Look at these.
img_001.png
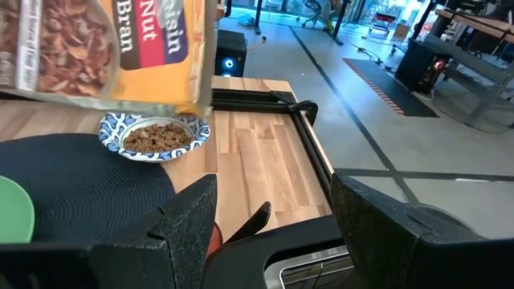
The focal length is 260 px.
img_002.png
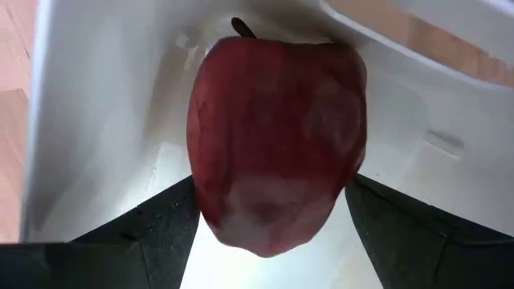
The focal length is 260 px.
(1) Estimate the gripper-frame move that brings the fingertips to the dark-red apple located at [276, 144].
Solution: left: 0.3 cm, then up: 2.6 cm, then back: 1.8 cm
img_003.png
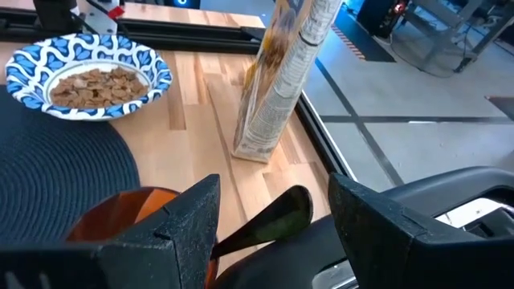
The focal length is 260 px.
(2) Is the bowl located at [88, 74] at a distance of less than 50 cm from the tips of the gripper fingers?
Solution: yep
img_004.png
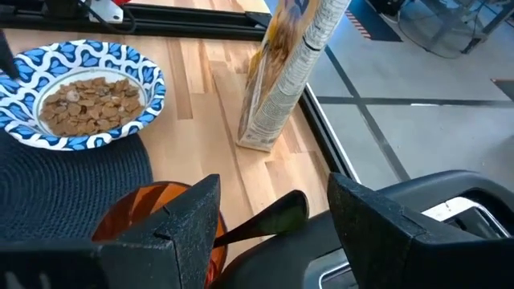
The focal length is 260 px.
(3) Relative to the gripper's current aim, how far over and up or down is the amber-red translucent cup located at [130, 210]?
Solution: left: 10.0 cm, then down: 5.7 cm
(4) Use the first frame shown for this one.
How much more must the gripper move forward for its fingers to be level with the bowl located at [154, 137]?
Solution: 37.1 cm
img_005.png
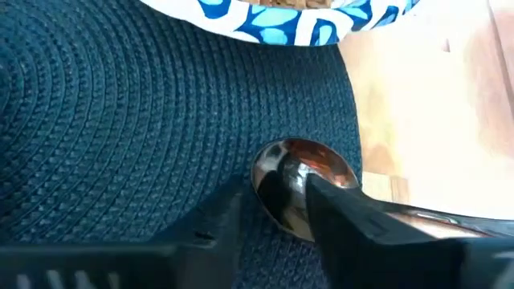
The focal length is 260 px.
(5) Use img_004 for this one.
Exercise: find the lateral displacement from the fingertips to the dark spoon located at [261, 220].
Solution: left: 0.6 cm
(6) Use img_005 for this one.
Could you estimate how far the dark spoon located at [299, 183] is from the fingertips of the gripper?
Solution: 0.9 cm
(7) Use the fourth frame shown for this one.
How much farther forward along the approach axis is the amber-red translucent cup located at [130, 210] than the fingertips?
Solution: 6.3 cm
